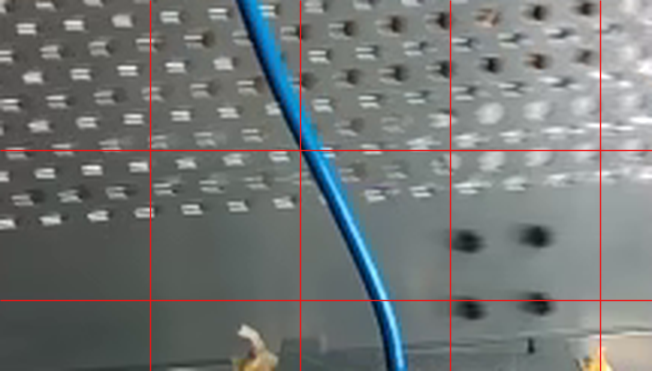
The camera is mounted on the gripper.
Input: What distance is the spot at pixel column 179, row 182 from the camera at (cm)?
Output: Approx. 40.2 cm.
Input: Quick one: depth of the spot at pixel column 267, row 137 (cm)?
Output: Approx. 39.6 cm.
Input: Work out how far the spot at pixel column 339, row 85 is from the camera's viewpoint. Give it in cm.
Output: Approx. 39.0 cm.
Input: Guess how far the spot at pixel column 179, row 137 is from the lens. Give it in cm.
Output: Approx. 39.8 cm.
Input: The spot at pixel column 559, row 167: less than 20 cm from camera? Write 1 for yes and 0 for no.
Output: 0
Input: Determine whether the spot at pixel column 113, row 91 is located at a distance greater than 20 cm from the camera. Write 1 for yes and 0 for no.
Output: 1
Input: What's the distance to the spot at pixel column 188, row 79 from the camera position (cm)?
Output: Approx. 39.5 cm.
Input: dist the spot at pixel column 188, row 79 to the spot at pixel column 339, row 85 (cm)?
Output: Approx. 6.3 cm.
